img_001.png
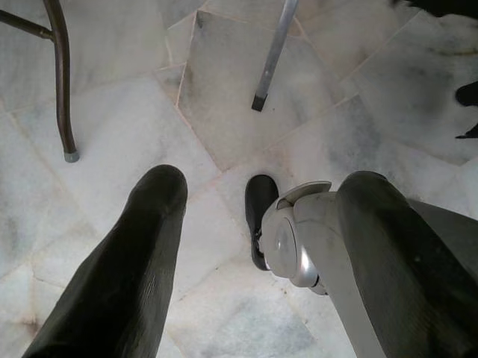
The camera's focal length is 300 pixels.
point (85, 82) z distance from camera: 0.58 m
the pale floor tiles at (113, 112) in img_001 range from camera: 0.58 m
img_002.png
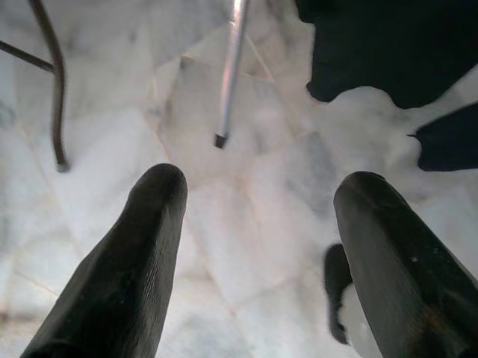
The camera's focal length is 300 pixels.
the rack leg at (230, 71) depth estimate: 0.53 m
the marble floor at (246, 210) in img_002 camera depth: 0.64 m
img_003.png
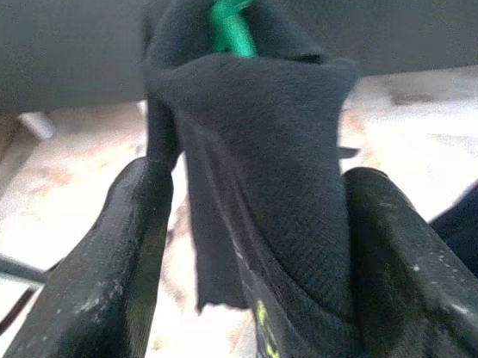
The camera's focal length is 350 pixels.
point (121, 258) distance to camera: 0.06 m
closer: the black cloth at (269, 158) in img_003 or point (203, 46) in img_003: the black cloth at (269, 158) in img_003
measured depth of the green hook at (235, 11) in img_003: 0.09 m
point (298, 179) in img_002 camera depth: 0.64 m
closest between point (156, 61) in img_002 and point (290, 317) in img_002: point (290, 317) in img_002
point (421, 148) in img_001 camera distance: 0.61 m
